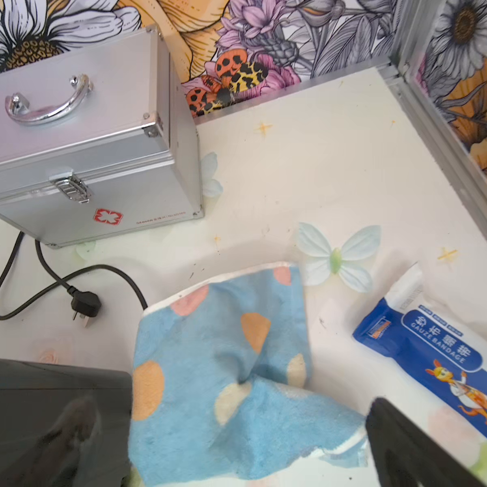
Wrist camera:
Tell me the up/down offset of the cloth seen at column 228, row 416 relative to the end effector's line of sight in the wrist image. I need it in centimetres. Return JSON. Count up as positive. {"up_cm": -13.4}
